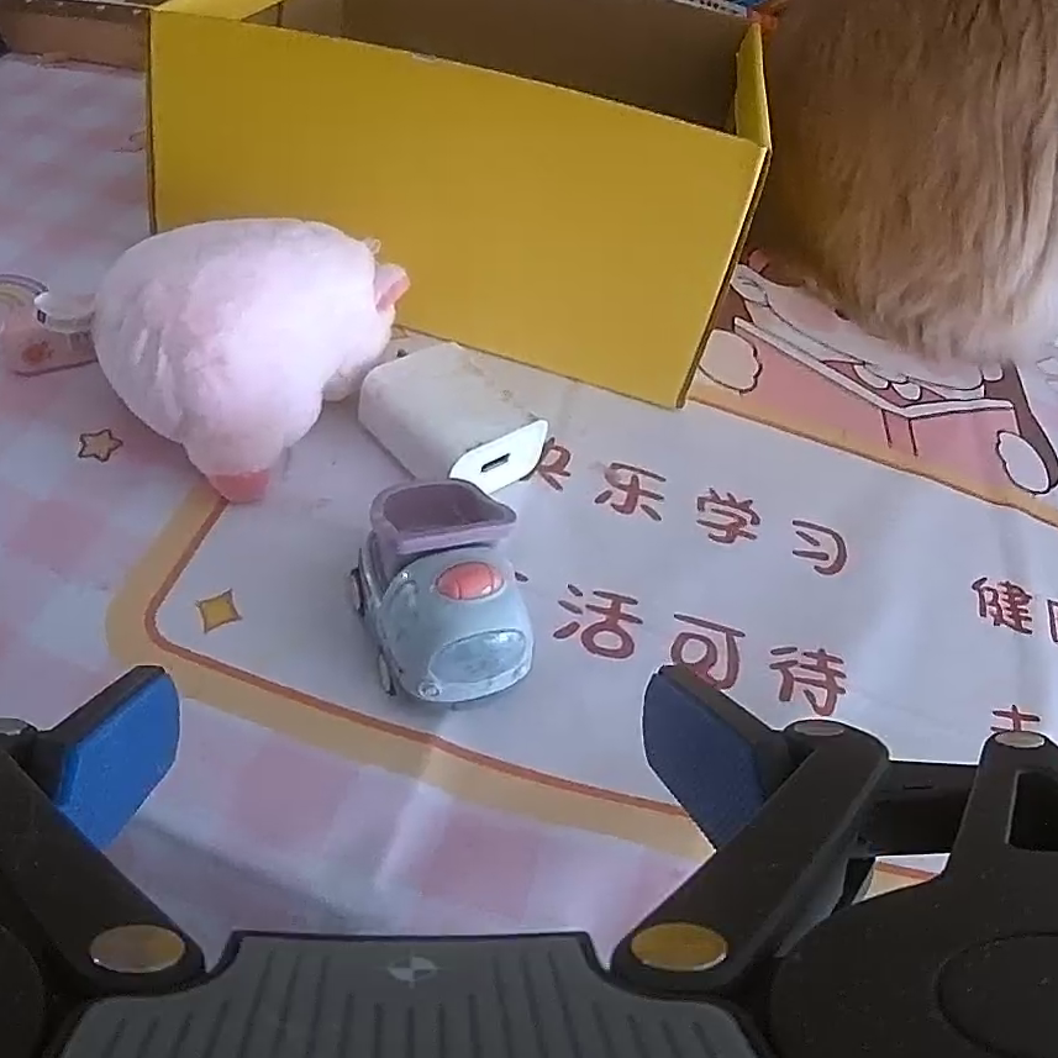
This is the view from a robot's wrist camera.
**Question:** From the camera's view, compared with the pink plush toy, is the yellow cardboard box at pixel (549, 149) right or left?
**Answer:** right

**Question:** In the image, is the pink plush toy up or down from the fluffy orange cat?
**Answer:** down

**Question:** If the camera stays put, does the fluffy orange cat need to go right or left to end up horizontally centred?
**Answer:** left

